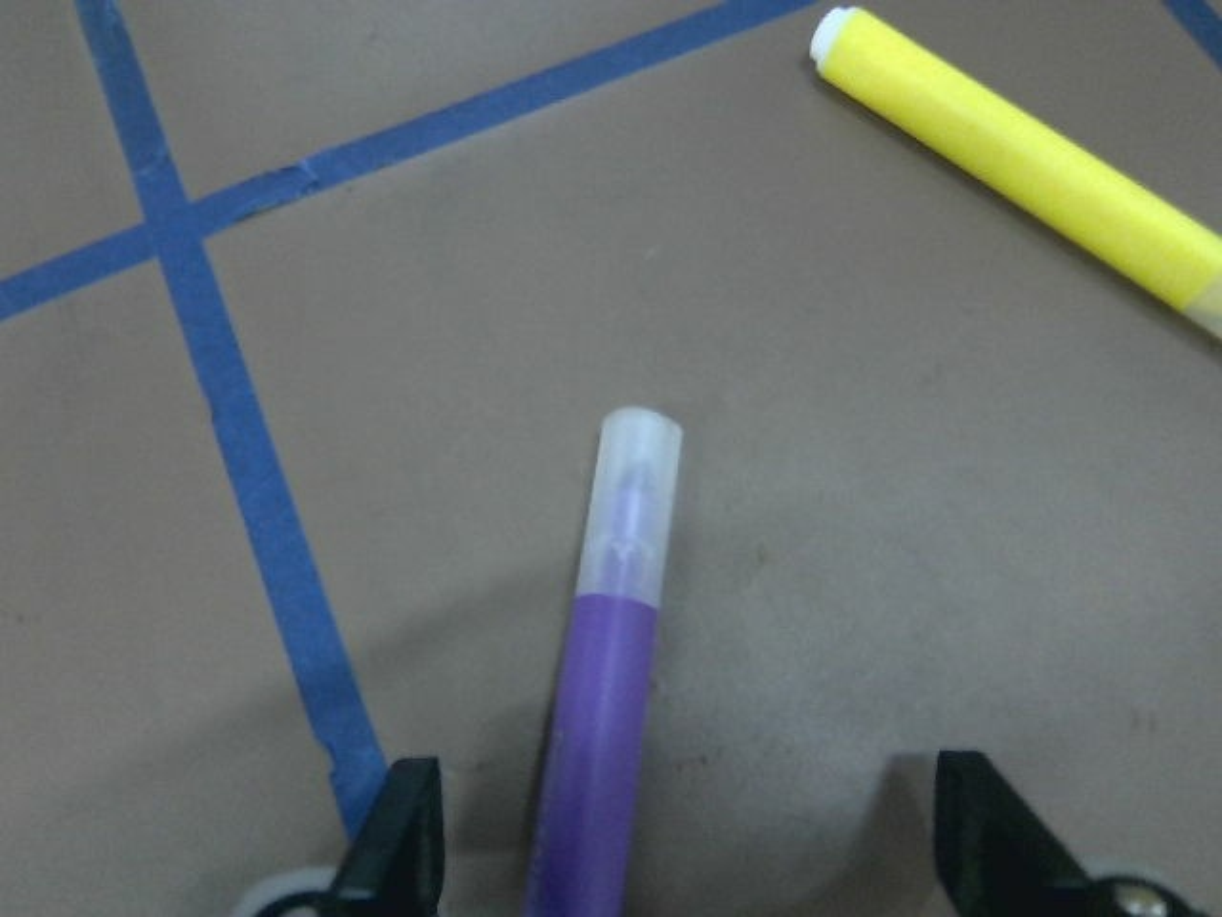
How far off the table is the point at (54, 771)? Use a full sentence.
Relative to the table, the height of the point at (54, 771) is 0.0cm.

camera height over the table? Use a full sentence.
The camera is 16.5cm above the table.

